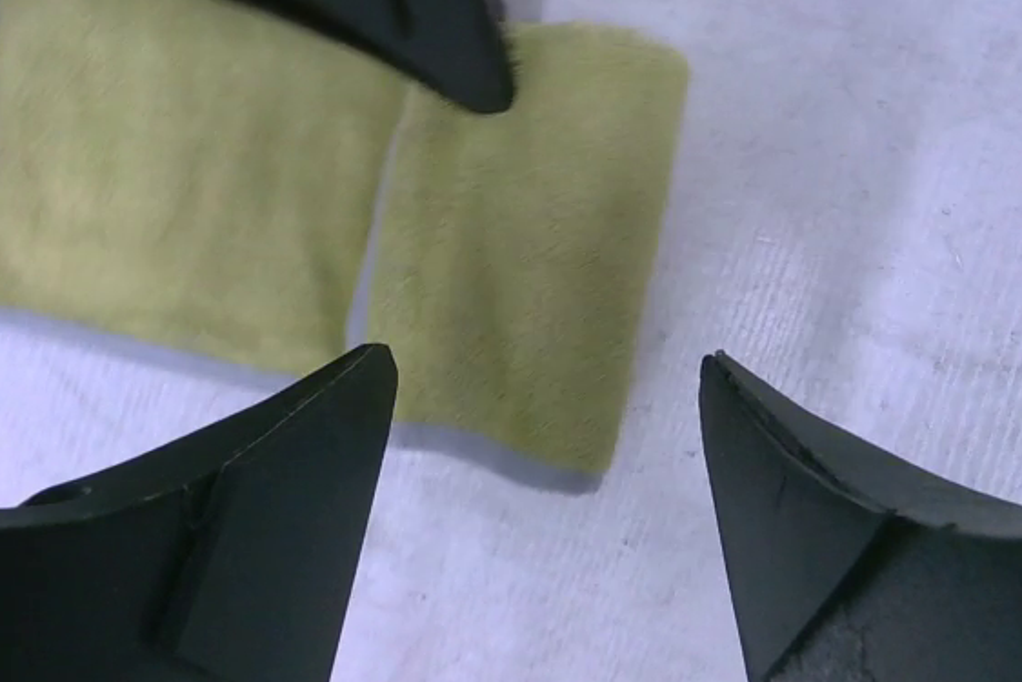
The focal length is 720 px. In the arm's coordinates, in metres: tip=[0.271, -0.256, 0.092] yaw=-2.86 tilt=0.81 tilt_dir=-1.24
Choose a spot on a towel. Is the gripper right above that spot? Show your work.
Towel: at (193, 150)
Spot straight below the gripper: (566, 323)
Offset right in the picture: about -0.122 m
Offset up in the picture: about 0.053 m
Picture right, in the arm's axes = (cos(yaw), sin(yaw)) = (cos(-2.86), sin(-2.86)) = (-0.961, -0.278)
Picture up, in the arm's axes = (-sin(yaw), cos(yaw)) = (0.278, -0.961)
Move = offset right * picture right + offset up * picture up = -0.122 * (-0.961, -0.278) + 0.053 * (0.278, -0.961) = (0.132, -0.017) m
New position = tip + move = (0.271, -0.256) + (0.132, -0.017) = (0.403, -0.273) m
Distance to move = sqrt(0.132^2 + (-0.017)^2) = 0.133 m
Lined up (within 0.02 m)? 0.133 >= 0.02, so no
